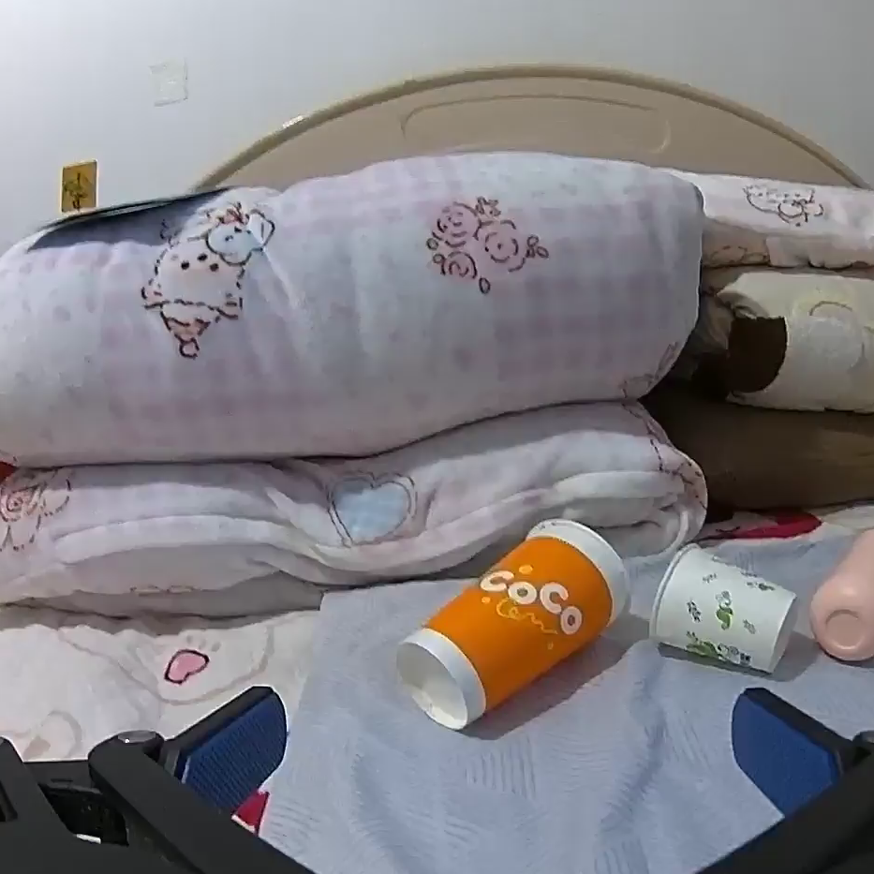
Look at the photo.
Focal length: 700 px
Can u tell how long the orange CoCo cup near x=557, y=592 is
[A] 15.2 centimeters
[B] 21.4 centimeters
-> [A] 15.2 centimeters
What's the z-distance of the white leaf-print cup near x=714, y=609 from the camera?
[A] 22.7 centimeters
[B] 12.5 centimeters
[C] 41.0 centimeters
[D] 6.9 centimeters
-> [C] 41.0 centimeters
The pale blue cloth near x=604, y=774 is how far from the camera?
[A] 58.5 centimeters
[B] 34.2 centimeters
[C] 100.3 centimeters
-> [B] 34.2 centimeters
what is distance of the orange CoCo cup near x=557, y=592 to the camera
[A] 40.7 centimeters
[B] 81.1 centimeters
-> [A] 40.7 centimeters
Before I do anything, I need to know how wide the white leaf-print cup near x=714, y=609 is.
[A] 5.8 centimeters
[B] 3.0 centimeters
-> [A] 5.8 centimeters
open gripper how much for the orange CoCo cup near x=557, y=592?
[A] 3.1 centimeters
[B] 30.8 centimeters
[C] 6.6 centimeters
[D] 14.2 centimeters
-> [C] 6.6 centimeters
